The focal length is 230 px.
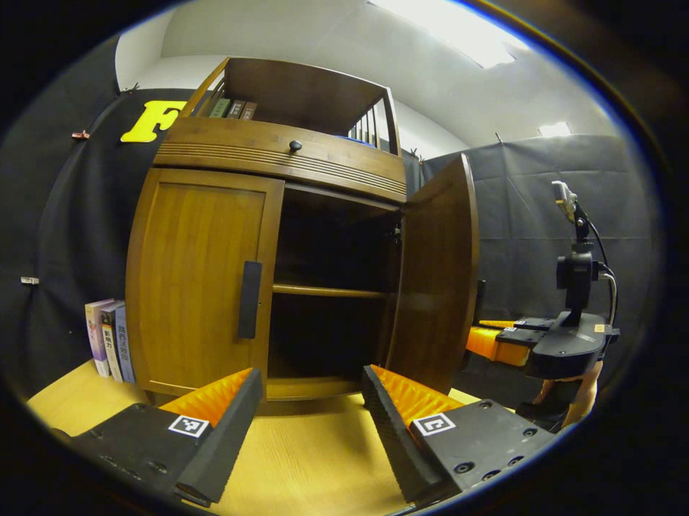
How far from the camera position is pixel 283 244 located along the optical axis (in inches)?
32.13

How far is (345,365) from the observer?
678 millimetres

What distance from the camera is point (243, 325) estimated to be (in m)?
0.350

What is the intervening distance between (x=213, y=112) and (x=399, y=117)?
1832 millimetres

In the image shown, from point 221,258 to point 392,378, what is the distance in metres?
0.355

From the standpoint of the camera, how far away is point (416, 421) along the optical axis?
7.0 centimetres

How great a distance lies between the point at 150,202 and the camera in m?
0.295

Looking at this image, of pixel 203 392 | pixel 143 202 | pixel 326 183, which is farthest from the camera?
pixel 326 183

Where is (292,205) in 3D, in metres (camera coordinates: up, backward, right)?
(0.158, -0.575, -0.133)

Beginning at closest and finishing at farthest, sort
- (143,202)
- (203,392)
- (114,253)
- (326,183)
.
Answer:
(203,392) < (143,202) < (326,183) < (114,253)

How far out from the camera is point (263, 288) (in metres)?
0.392

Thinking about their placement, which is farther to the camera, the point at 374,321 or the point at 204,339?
the point at 374,321

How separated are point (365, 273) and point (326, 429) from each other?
49.6 centimetres

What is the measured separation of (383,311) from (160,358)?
51.2cm

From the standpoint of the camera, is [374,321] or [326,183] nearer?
[326,183]

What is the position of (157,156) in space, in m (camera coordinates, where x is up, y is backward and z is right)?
(0.235, -0.297, -0.356)

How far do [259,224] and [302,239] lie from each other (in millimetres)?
445

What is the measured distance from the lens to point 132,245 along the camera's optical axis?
0.276m

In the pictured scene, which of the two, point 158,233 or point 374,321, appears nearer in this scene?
point 158,233

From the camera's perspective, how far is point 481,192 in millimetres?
1053

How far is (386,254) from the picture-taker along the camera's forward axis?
1.856 feet

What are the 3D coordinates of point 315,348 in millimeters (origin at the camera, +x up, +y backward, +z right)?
(-386, -794, -99)

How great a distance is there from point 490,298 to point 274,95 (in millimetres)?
1365
